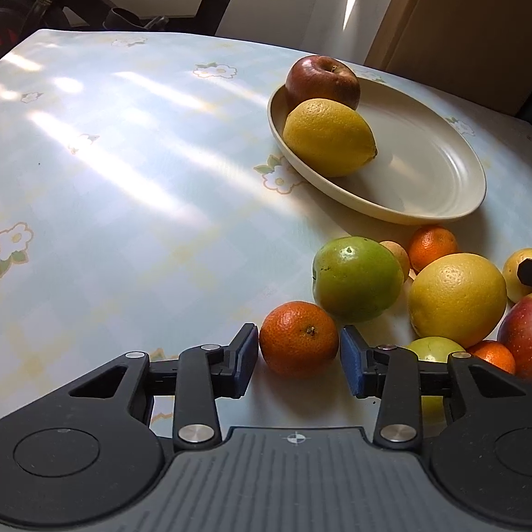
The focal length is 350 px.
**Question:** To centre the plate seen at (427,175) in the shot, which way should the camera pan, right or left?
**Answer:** Right.

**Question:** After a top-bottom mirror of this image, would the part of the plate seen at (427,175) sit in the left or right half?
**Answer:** Right.

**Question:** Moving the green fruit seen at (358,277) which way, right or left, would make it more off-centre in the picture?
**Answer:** Right.

